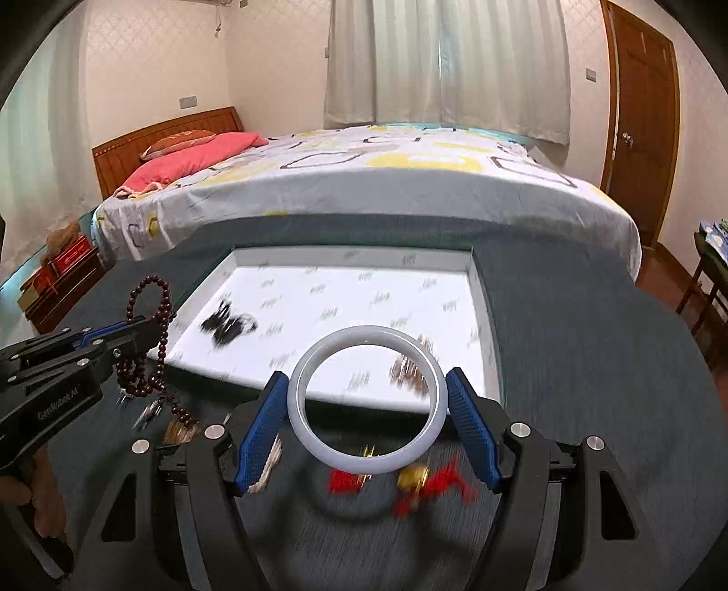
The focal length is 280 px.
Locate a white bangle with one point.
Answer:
[367, 400]

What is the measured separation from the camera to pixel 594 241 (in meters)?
0.423

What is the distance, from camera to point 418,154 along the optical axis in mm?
632

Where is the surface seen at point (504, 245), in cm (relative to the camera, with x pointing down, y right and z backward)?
(-9.6, 22.1, -40.4)

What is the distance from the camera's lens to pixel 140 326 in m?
0.126

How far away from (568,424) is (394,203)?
1.551 feet

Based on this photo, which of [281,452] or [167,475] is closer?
[167,475]

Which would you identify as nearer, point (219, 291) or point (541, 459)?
point (541, 459)

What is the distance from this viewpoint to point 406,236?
442 millimetres

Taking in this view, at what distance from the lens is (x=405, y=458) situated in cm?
9.7

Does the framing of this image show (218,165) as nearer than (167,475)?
No

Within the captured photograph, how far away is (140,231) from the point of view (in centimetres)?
76.0

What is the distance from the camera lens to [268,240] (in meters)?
0.470

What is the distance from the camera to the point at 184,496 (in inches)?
5.41

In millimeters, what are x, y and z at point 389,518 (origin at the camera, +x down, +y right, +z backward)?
(134, 14, -136)

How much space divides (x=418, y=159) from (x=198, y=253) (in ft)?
1.693

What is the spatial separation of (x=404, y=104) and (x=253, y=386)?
1.871 meters

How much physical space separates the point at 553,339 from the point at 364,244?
0.801 ft
